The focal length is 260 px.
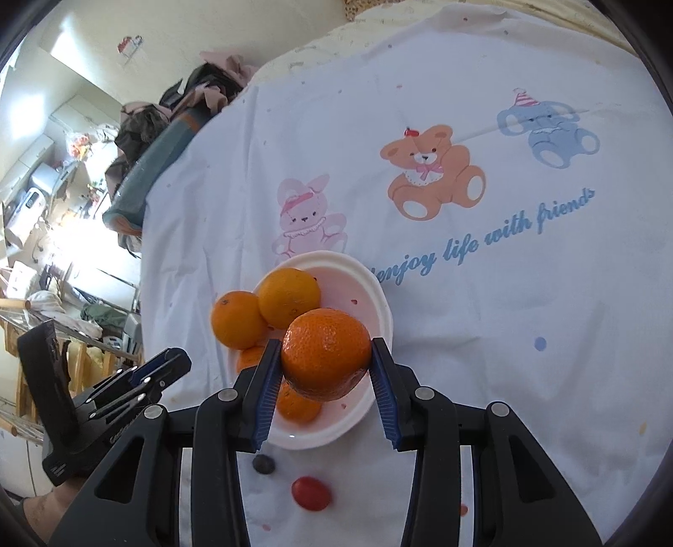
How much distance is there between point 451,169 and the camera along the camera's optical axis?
0.227m

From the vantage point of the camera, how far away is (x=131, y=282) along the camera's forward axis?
2025 millimetres

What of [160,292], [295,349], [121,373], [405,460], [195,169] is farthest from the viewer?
[195,169]

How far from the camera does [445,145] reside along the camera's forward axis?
9.43 inches

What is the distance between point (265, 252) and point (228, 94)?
0.996 meters

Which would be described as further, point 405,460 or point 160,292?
point 160,292

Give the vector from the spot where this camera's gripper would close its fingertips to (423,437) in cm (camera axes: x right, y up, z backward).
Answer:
(2.7, -0.9, 6.8)

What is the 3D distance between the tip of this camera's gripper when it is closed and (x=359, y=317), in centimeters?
11.3

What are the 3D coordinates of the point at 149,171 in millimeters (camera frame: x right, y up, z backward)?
(-423, 259, -478)

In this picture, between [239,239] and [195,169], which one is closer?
[239,239]

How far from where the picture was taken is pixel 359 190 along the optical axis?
0.938 feet

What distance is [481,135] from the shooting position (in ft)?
0.711

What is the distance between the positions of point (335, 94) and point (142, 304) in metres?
0.567

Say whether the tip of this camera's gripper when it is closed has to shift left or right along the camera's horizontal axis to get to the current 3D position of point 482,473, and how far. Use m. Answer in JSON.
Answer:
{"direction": "right", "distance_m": 0.042}

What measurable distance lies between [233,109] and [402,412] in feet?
2.528

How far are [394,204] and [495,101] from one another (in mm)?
209

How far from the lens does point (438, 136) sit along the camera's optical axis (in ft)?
0.817

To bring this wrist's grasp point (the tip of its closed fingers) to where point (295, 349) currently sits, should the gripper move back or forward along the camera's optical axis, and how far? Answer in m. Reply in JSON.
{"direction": "back", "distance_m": 0.024}

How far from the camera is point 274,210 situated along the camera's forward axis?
14.25 inches

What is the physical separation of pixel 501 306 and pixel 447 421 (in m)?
0.141

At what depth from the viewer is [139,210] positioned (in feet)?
1.428

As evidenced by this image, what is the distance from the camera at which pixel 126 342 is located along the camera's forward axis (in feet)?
5.392

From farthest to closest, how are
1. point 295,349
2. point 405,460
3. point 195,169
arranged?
point 195,169 → point 405,460 → point 295,349

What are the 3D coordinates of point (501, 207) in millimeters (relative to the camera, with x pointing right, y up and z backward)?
(155, 64, -185)

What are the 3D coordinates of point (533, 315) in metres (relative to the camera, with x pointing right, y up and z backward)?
(0.152, -0.026, -0.144)

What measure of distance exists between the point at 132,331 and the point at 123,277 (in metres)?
0.792

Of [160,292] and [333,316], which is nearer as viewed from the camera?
[333,316]
